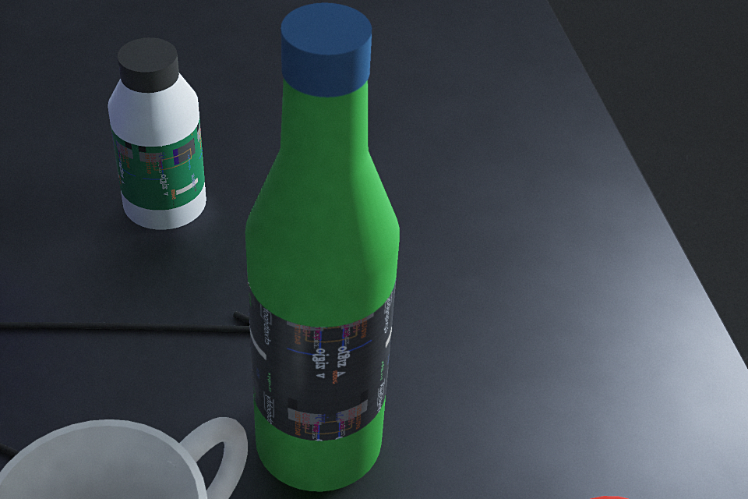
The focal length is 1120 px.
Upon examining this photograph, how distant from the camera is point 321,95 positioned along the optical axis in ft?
1.211

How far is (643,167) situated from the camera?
2079 mm

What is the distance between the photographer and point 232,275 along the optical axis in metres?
0.603

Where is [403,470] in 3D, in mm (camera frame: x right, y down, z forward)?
(14, 103, 521)

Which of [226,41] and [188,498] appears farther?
[226,41]

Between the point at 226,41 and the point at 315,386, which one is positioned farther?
the point at 226,41

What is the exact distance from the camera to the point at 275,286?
42.1 cm

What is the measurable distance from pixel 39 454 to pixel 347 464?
14.0cm

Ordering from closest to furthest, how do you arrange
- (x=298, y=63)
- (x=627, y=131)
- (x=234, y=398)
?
(x=298, y=63)
(x=234, y=398)
(x=627, y=131)

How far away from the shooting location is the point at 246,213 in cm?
63.8

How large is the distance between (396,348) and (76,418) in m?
0.161

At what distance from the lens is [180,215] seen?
62.2 cm

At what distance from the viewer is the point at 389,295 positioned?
1.447 ft

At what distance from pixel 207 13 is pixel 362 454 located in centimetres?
39.1

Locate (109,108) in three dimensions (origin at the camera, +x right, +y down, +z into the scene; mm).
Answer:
(-139, -74, 585)

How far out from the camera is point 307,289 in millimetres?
415

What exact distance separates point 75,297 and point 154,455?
0.571ft
